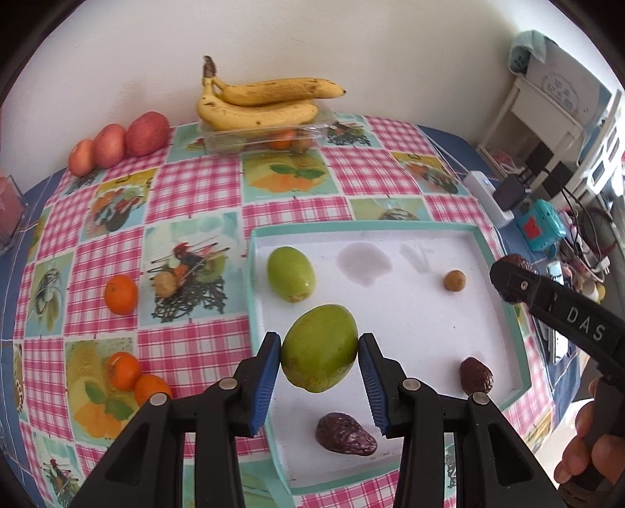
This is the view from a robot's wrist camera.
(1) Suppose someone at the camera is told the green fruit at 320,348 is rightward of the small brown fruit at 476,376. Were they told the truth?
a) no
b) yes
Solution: a)
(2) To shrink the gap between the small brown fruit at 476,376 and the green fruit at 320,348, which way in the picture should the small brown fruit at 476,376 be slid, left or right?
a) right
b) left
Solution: b)
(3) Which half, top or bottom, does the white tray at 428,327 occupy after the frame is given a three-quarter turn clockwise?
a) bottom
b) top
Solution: b)
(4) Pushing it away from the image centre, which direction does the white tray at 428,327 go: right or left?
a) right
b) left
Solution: a)
